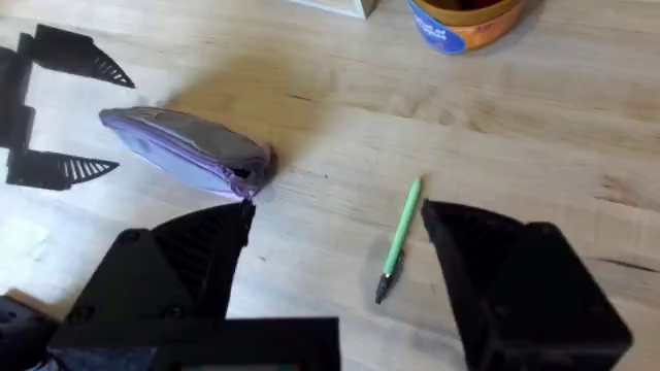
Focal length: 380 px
From the viewpoint of this photo, the bag at (186, 149) is 0.414 metres away.
From the viewpoint of this photo, the spot at (600, 167) is 0.395 metres away.
From the viewpoint of this photo, the pen at (400, 237) is 0.424 metres away.
From the viewpoint of this photo, the spot at (433, 86) is 0.458 metres away.
From the viewpoint of this photo, the spot at (257, 69) is 0.524 metres away.
From the viewpoint of this photo, the spot at (268, 232) is 0.473 metres away.
The camera is separated from the spot at (312, 179) by 0.472 metres.
The distance between the lens and the spot at (127, 217) is 0.531 metres.
